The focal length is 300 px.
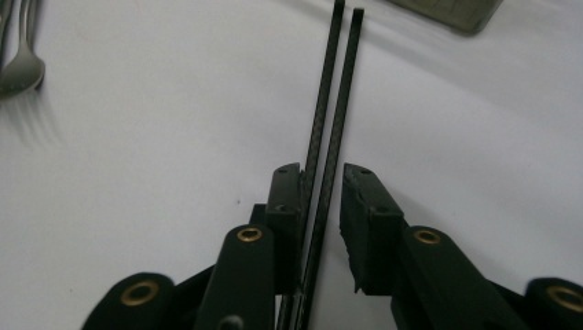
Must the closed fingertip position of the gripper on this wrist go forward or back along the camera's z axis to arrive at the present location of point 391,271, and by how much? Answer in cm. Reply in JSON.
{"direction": "back", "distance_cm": 3.8}

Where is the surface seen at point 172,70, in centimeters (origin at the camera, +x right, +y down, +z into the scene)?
(-6.4, -5.1, 16.1)

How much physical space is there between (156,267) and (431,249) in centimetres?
10.8

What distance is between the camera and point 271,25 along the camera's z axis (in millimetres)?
167

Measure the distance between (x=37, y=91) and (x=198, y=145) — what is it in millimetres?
101

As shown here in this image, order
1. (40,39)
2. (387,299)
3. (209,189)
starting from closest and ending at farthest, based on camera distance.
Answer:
1. (387,299)
2. (209,189)
3. (40,39)

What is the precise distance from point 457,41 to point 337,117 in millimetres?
78

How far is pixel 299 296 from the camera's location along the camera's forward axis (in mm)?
117

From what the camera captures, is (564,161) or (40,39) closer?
(564,161)

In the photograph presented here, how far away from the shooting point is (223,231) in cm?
12.8

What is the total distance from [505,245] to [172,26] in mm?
199

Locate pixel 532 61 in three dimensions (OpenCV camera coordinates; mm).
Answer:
(120, -51, 147)

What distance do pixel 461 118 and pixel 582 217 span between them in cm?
6.0

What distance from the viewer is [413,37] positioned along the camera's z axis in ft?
0.516

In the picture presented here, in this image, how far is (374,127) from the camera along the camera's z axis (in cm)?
14.0

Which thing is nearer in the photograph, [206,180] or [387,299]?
[387,299]

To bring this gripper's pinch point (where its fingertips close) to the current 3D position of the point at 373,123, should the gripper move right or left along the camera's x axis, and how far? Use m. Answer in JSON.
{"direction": "right", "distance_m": 0.030}

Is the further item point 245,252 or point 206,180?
point 206,180

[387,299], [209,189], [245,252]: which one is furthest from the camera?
[209,189]

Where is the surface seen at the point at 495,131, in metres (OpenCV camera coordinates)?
(0.093, -0.015, 0.135)

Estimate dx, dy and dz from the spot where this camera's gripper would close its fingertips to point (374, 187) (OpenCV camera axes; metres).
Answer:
(0.015, 0.000, -0.028)

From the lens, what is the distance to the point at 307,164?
136mm

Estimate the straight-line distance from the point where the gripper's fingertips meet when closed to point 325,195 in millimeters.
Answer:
16

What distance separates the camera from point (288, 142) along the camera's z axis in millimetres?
141

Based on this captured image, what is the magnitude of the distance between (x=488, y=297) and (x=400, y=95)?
11.0 centimetres

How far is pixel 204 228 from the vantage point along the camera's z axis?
0.128 m

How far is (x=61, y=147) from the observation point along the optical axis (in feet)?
0.487
